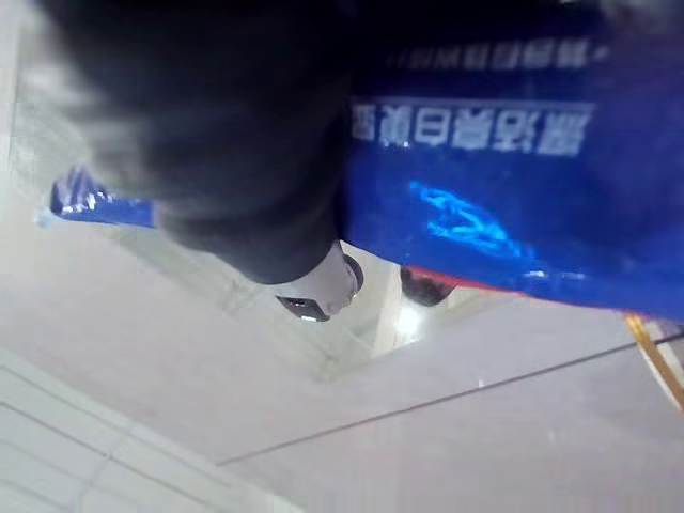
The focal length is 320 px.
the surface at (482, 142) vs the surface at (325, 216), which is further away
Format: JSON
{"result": "surface at (325, 216)"}

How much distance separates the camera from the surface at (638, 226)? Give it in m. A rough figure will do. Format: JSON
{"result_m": 0.05}

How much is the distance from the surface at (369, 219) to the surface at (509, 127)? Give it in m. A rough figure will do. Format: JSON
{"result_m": 0.04}

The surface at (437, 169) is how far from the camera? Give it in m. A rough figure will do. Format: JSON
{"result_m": 0.07}

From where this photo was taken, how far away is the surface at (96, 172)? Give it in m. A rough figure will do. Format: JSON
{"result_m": 0.07}

